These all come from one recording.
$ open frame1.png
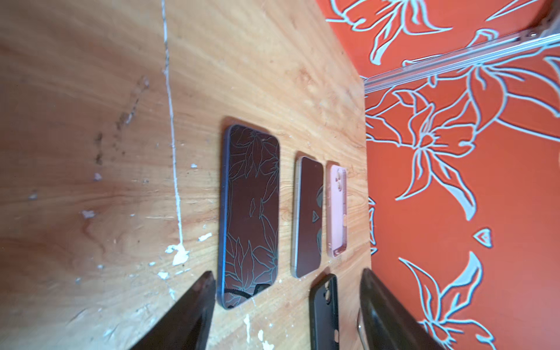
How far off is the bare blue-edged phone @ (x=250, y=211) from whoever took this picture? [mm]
184
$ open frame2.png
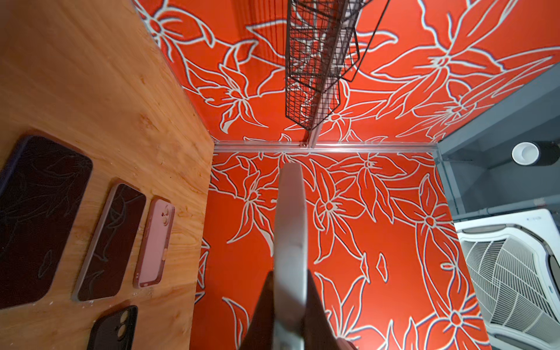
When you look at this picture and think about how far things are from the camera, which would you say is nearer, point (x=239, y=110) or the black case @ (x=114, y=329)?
black case @ (x=114, y=329)
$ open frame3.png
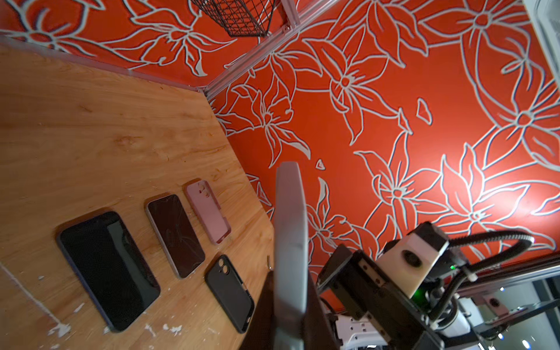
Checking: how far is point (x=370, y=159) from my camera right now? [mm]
695
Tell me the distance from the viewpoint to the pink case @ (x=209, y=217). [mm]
479
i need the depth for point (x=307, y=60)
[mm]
685
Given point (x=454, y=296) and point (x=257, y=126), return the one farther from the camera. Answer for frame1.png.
point (x=454, y=296)
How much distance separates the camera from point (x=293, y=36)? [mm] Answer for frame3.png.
678
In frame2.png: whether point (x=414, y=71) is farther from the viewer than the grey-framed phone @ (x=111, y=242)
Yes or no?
Yes
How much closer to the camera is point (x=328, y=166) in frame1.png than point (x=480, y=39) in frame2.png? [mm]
83
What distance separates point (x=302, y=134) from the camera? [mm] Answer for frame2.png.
785
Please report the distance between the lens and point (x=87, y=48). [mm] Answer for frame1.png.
106
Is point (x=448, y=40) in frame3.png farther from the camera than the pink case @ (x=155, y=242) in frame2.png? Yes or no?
Yes
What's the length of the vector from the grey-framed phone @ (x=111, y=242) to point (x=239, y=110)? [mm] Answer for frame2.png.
470
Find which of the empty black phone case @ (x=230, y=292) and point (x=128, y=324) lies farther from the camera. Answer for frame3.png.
empty black phone case @ (x=230, y=292)
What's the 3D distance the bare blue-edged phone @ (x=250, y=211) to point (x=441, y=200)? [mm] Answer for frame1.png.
588
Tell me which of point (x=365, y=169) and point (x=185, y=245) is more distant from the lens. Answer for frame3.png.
point (x=365, y=169)
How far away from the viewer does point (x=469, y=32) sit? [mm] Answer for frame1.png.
469
